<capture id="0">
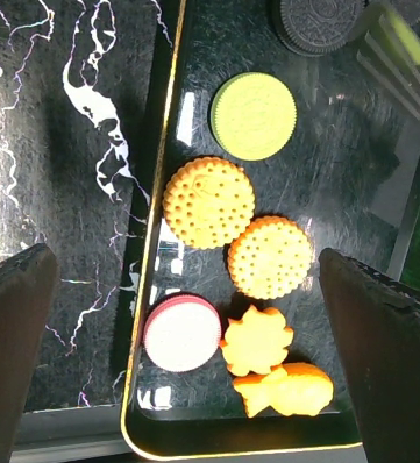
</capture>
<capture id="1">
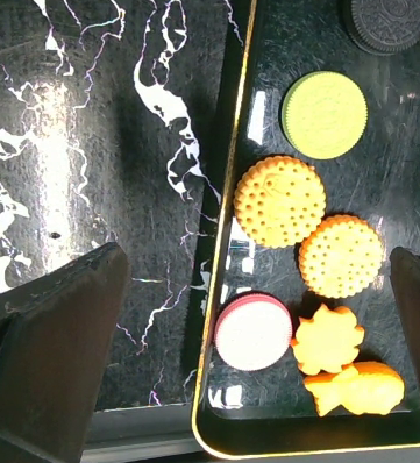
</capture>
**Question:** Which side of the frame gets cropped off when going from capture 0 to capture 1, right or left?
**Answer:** Right.

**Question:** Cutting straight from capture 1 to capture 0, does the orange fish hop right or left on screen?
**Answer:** Left.

